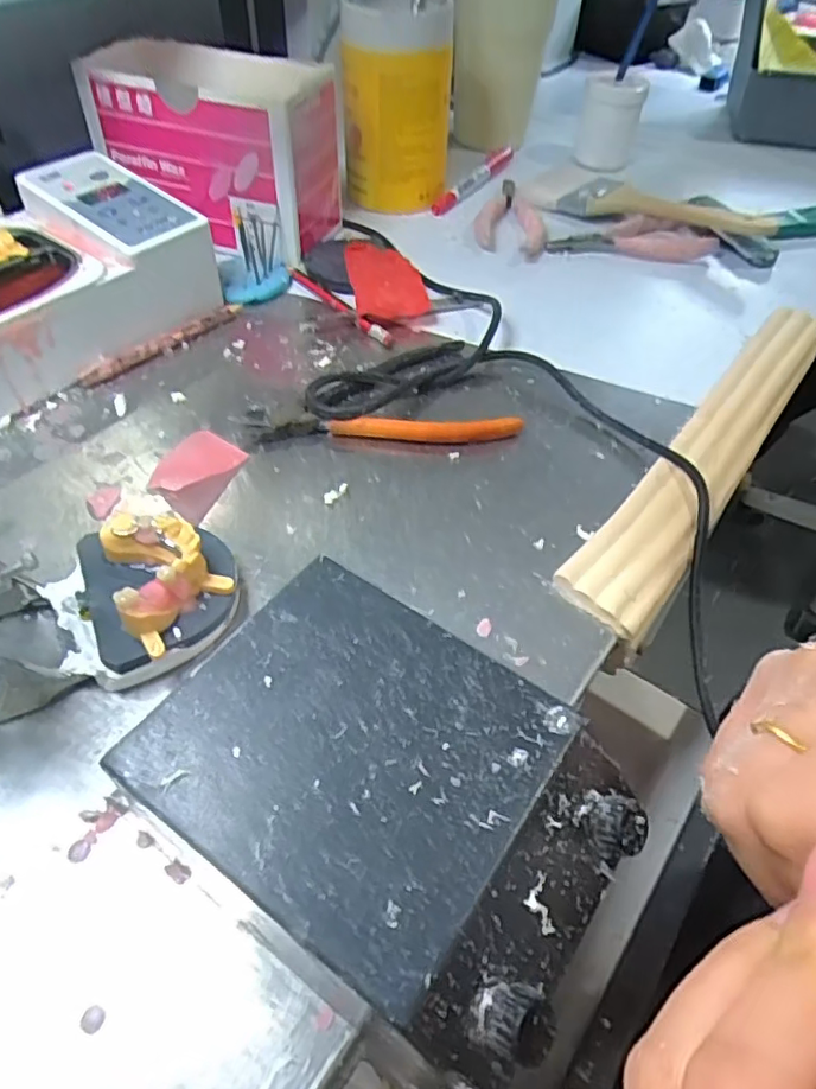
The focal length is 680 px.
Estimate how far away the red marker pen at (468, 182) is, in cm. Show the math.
Edge pixels: (432, 213), (513, 150)
Real size across the view ≈ 8.9 cm
Size in the image = √((513 - 432)² + (213 - 150)²) = 103 px
Distance = focal length × real size / size in the image = 680 × 8.9 / 103 = 58.8 cm
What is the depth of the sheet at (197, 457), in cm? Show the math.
Edge pixels: (147, 486), (246, 452)
Real size across the view ≈ 5.3 cm
Size in the image = √((246 - 147)² + (486 - 452)²) = 105 px
Distance = focal length × real size / size in the image = 680 × 5.3 / 105 = 34.3 cm
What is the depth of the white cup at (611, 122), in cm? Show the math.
Edge pixels: (633, 73), (605, 173)
Real size across the view ≈ 9.5 cm
Size in the image = √((633 - 605)² + (173 - 73)²) = 104 px
Distance = focal length × real size / size in the image = 680 × 9.5 / 104 = 62.1 cm
